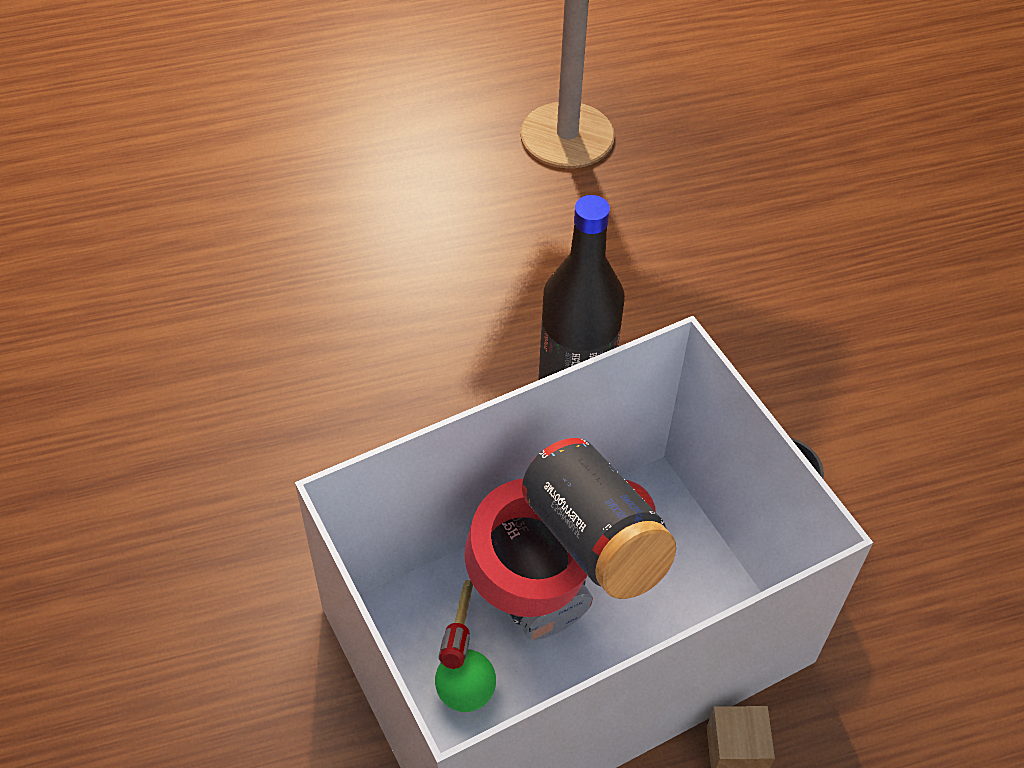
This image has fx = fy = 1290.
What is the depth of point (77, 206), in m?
1.518
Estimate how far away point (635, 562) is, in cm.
100.7
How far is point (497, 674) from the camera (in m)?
1.173
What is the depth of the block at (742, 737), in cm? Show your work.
Physical size: about 5.3 cm
Edge pixels: (708, 737), (771, 737)
Apparent size = 771 - 708 = 63 px
Distance from the camera = focal length * physical size / apparent size = 1290 * 5.3 / 63 = 108.5 cm
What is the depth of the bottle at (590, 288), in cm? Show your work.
Physical size: about 7.2 cm
Edge pixels: (545, 286), (623, 291)
Apparent size = sqrt((623 - 545)^2 + (291 - 286)^2) = 78 px
Distance from the camera = focal length * physical size / apparent size = 1290 * 7.2 / 78 = 119.1 cm
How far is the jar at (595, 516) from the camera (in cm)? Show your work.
Physical size: about 14.4 cm
Edge pixels: (537, 455), (657, 582)
Apparent size = sqrt((657 - 537)^2 + (582 - 455)^2) = 175 px
Distance from the camera = focal length * physical size / apparent size = 1290 * 14.4 / 175 = 106.1 cm
